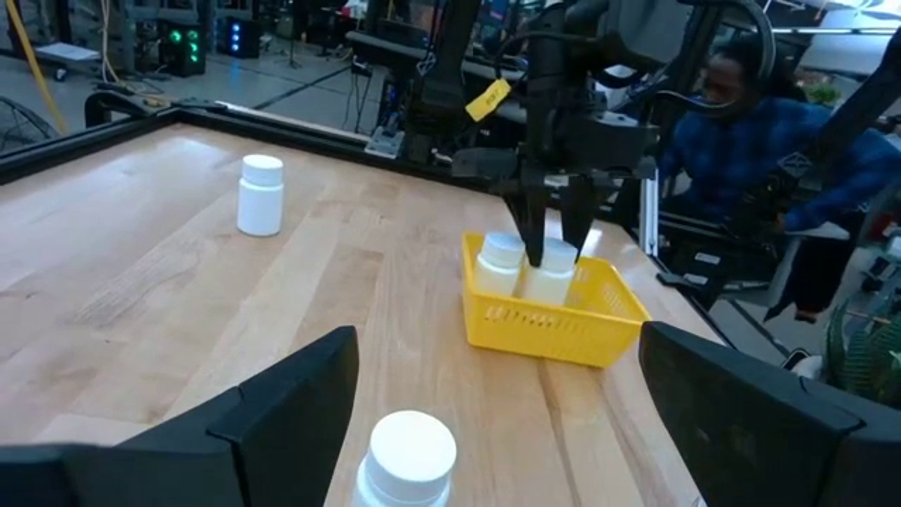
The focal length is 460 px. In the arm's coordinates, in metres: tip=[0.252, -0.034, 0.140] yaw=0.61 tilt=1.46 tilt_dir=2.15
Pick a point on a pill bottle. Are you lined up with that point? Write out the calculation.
Pill bottle: at (499, 261)
Going straight down, the gripper lands: below the picture
Gap right in the picture ~ 0.053 m
Gap up in the picture ~ 0.246 m
Picture right, in the arm's axes = (cos(yaw), sin(yaw)) = (cos(0.61), sin(0.61)) = (0.820, 0.573)
Picture up, in the arm's axes = (-sin(yaw), cos(yaw)) = (-0.573, 0.820)
Move = gap right * picture right + gap up * picture up = 0.053 * (0.820, 0.573) + 0.246 * (-0.573, 0.820) = (-0.097, 0.232) m
New position = tip + move = (0.252, -0.034) + (-0.097, 0.232) = (0.155, 0.198) m
Distance to move = sqrt((-0.097)**2 + 0.232**2) = 0.251 m
Lined up (within 0.02 m)? 0.251 >= 0.02, so no
